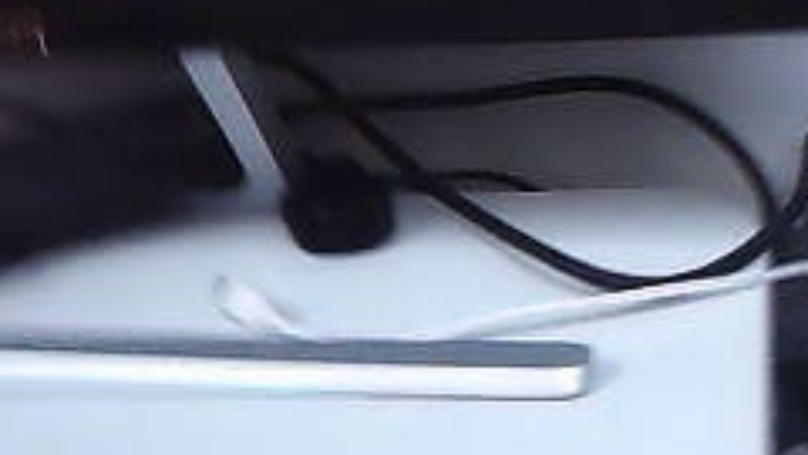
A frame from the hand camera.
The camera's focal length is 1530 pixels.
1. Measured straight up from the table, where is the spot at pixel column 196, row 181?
Measured up from the table, the spot at pixel column 196, row 181 is at 0.017 m.
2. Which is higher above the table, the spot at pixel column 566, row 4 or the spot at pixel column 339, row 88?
Of the spot at pixel column 566, row 4 and the spot at pixel column 339, row 88, the spot at pixel column 566, row 4 is higher.
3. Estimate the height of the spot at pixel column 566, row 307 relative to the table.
Measured up from the table, the spot at pixel column 566, row 307 is at 0.000 m.
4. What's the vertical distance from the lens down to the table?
The camera is 0.196 m above the table.
